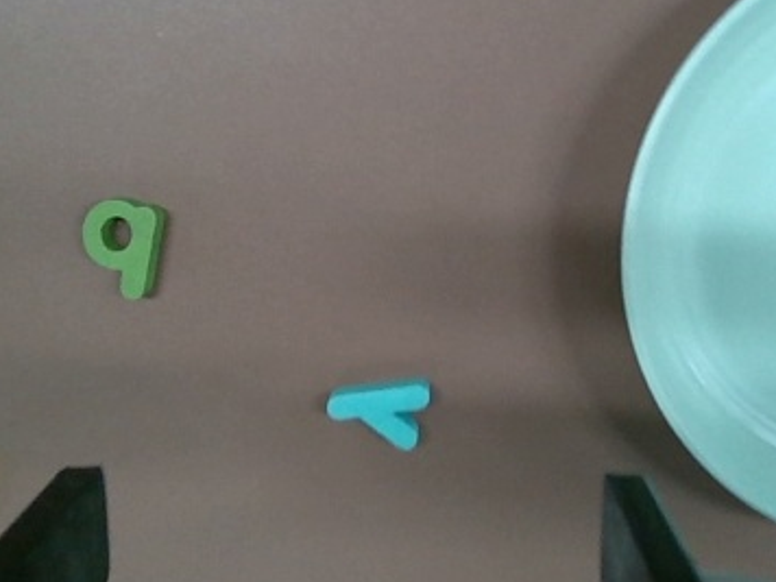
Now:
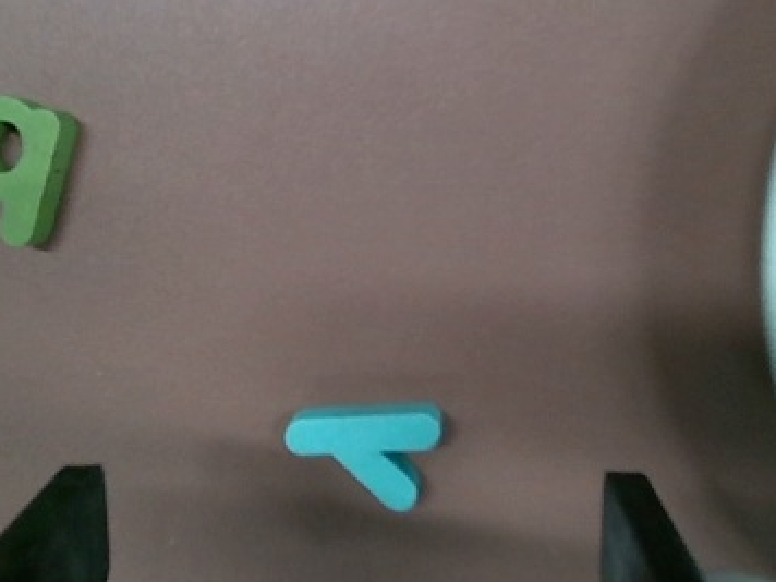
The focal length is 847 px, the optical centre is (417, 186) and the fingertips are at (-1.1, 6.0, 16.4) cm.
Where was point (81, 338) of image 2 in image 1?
[181, 356]
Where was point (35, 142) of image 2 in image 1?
[140, 229]
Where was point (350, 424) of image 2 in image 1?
[370, 396]
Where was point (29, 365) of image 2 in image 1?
[146, 376]
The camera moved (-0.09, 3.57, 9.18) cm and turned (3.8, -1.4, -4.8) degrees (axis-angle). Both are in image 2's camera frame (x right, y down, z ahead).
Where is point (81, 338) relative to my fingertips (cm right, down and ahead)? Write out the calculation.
Same point in image 1: (181, 356)
Lens distortion: small
Corrected for the turn = (181, 356) rotated by (-3.8, 1.4, 4.8) degrees = (184, 394)
Shift in x = 184 - 81 = 103 px
Pixels from centre = 184 - 417 = -233 px
Depth = (focal length * move right - pixels from centre * move ahead) / shift = (847 * (-0.09) - (-233) * 9.18) / 103 = (-76.23 - (-2138.94)) / 103 = 2062.71 / 103 = 20.0 cm
Right of the camera = (x - centre x) * depth / focal length = (81 - 417) * 20.0 / 847 = -7.9 cm
Down from the camera = (y - centre y) * depth / focal length = (338 - 186) * 20.0 / 847 = 3.6 cm
From the fingertips = (right, down, depth) - fingertips = (-7.9, 3.6, 20.0) - (-1.1, 6.0, 16.4) = (-6.8, -2.4, 3.6) cm
Between the fingers? no
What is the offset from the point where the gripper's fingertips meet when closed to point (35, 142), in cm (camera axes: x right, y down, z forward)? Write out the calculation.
Same point in image 1: (140, 229)
Lens distortion: small
Corrected for the turn = (140, 229) rotated by (-3.8, 1.4, 4.8) degrees = (157, 263)
Shift in x = 157 - 35 = 122 px
Pixels from centre = 157 - 417 = -260 px
Depth = (focal length * move right - pixels from centre * move ahead) / shift = (847 * (-0.09) - (-260) * 9.18) / 122 = (-76.23 - (-2386.8)) / 122 = 2310.57 / 122 = 18.9 cm
Right of the camera = (x - centre x) * depth / focal length = (35 - 417) * 18.9 / 847 = -8.5 cm
Down from the camera = (y - centre y) * depth / focal length = (142 - 186) * 18.9 / 847 = -1.0 cm
From the fingertips = (right, down, depth) - fingertips = (-8.5, -1.0, 18.9) - (-1.1, 6.0, 16.4) = (-7.4, -7.0, 2.5) cm
Between the fingers? no
